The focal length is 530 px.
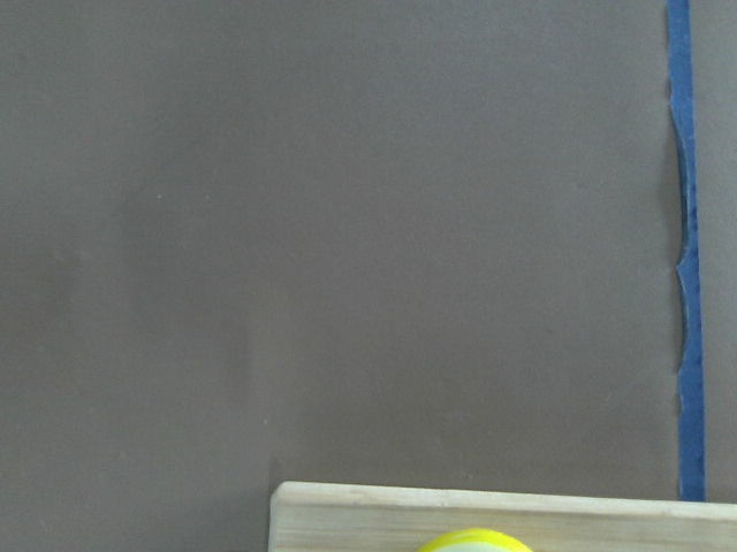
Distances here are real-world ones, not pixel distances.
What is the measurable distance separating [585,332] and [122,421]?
0.642 feet

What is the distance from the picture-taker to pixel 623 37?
9.04 inches

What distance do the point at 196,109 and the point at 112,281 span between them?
3.26 inches

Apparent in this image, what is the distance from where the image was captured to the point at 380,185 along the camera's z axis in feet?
0.747

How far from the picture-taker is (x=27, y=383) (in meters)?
0.225

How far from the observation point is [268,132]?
23.2 centimetres

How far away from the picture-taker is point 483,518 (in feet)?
0.653

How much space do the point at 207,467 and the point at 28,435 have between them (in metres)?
0.078

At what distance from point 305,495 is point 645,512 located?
0.127 meters

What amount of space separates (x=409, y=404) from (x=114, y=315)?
0.427 ft

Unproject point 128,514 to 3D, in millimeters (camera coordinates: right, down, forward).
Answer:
(-99, 99, 219)

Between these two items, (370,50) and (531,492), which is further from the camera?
(370,50)

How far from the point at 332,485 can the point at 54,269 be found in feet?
0.491

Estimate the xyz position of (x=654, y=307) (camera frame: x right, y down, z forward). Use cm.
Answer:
(11.7, 1.4, 21.8)

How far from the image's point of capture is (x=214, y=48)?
236 millimetres

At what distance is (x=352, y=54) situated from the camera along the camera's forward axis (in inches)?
9.20

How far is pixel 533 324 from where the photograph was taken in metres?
0.220

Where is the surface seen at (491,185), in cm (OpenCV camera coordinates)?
(5.1, -3.8, 22.6)

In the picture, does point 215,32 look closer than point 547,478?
No

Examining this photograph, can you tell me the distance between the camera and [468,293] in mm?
222
